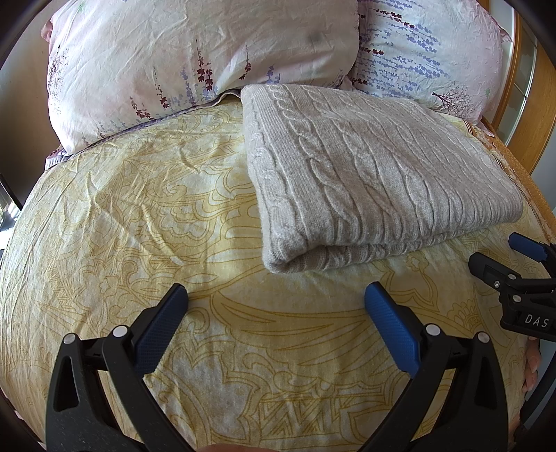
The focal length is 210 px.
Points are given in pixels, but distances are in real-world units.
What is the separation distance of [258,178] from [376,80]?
0.330m

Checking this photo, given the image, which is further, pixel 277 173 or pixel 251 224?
pixel 251 224

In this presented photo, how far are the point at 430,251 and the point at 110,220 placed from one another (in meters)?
0.261

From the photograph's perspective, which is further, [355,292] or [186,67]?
[186,67]

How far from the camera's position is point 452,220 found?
101mm

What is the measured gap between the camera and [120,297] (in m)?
0.106

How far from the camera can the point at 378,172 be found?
0.113m

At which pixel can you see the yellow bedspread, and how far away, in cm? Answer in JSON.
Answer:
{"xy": [121, 215], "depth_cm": 14.7}

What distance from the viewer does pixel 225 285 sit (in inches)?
4.59

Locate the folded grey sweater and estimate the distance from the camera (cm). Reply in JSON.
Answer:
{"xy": [365, 174], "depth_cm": 11.3}

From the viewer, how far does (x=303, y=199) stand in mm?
100

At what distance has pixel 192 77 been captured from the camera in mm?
206

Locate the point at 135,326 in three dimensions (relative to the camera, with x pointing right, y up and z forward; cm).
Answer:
(-5.8, -4.1, 6.6)

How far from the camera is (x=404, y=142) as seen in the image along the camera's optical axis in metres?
0.131

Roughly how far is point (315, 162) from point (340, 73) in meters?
0.261

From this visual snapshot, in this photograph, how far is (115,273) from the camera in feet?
0.381

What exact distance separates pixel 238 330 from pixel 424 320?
0.363 ft

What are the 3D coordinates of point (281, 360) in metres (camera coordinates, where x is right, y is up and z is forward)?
(0.002, -0.067, 0.092)

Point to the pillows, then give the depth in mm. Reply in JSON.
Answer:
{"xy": [194, 59], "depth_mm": 185}

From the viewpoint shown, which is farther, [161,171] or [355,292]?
[161,171]
